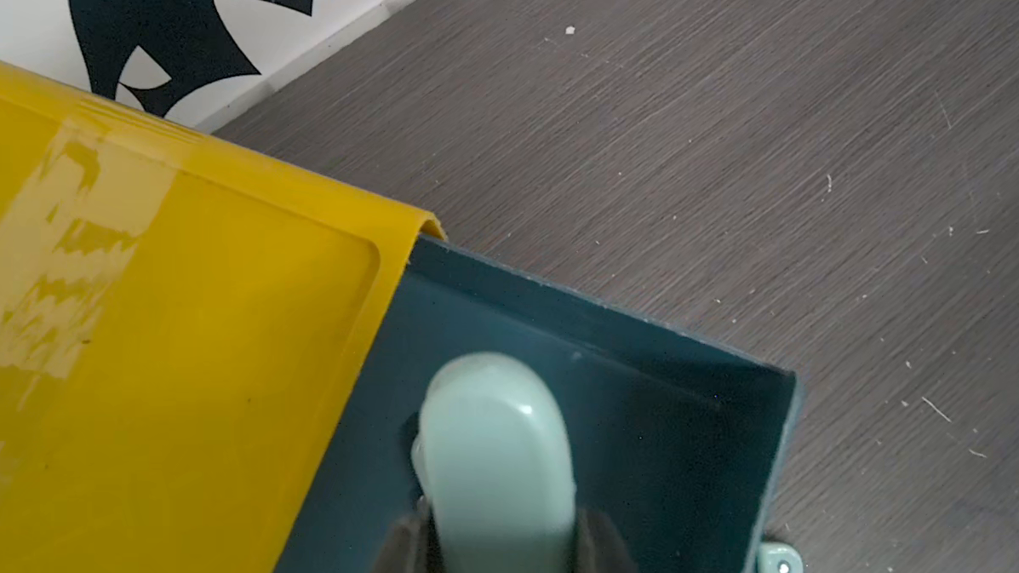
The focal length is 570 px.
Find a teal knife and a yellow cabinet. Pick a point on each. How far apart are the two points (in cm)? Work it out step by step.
Teal knife: pixel (494, 461), depth ≈ 8.1 cm
Yellow cabinet: pixel (13, 398), depth ≈ 15.1 cm
Difference in the image plane ≈ 12.8 cm
Depth difference = 15.1 − 8.1 = 7.0 cm
Total distance = √(difference in the image plane² + depth difference²) = √(12.8² + 7.0²) = 14.6 cm
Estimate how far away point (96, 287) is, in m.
0.159
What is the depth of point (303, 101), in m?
0.463
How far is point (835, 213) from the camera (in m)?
0.369
